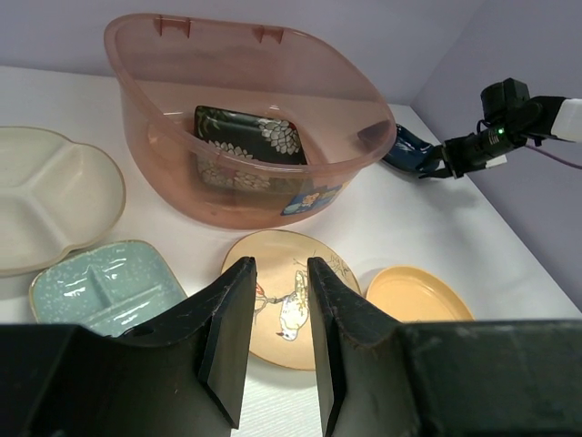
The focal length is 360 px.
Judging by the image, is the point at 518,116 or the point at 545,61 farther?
the point at 545,61

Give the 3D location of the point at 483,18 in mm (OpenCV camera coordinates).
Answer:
(443, -478, 822)

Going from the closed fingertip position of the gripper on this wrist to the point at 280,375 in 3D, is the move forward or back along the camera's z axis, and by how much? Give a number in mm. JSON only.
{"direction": "forward", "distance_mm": 263}

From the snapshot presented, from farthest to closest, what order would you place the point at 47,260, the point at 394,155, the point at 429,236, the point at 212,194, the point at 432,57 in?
the point at 432,57
the point at 394,155
the point at 429,236
the point at 212,194
the point at 47,260

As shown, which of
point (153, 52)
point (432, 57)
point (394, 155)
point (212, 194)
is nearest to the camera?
point (212, 194)

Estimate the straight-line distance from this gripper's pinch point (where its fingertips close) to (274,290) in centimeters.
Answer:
33.1

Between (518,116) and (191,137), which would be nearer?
(191,137)

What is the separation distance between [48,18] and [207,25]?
0.750 feet

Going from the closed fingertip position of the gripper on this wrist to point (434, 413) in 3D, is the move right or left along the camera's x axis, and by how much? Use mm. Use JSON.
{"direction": "right", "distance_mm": 18}

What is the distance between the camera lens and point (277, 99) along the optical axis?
2.364ft

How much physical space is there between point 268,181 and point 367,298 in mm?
222

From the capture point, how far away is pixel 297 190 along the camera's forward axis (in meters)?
0.456

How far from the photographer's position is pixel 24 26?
0.514 metres

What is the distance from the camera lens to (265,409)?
15.13 inches

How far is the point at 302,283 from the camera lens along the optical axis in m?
0.495

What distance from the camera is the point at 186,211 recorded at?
0.484 m

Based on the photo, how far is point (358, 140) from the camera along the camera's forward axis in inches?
24.38

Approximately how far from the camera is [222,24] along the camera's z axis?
559 millimetres

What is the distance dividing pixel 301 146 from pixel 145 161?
0.934ft

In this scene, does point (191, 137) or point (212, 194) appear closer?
point (191, 137)

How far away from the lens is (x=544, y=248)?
0.769 meters

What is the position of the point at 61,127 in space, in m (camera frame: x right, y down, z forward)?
(-0.337, -0.139, 0.511)

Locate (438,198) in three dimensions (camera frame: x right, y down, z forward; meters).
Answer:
(0.315, -0.055, 0.769)

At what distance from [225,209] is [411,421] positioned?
44.6 cm

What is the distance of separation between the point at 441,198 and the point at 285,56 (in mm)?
437

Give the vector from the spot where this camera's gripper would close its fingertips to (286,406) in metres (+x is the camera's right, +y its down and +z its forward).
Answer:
(-0.002, 0.187, 0.245)

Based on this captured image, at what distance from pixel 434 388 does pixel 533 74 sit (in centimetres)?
93.3
